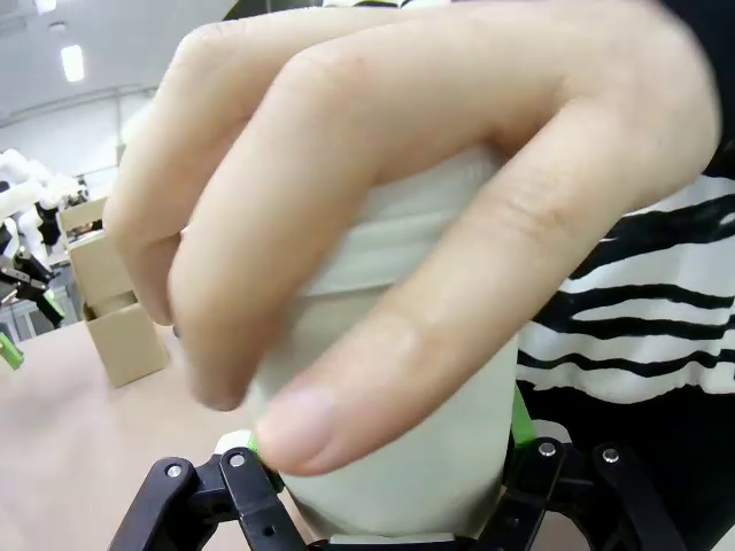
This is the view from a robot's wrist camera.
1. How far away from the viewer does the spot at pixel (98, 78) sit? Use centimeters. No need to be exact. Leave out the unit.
421
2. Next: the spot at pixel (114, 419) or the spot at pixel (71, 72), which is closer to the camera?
spot at pixel (114, 419)
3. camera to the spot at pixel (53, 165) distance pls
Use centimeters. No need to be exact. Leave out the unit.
453
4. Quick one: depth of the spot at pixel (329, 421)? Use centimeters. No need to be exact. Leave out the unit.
6
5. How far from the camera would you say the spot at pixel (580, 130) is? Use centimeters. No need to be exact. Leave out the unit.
6
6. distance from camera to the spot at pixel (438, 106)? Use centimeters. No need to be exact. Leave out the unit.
6
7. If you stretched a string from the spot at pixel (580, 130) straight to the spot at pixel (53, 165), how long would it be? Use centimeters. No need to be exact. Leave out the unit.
653
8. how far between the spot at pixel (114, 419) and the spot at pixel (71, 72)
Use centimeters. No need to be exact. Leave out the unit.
493
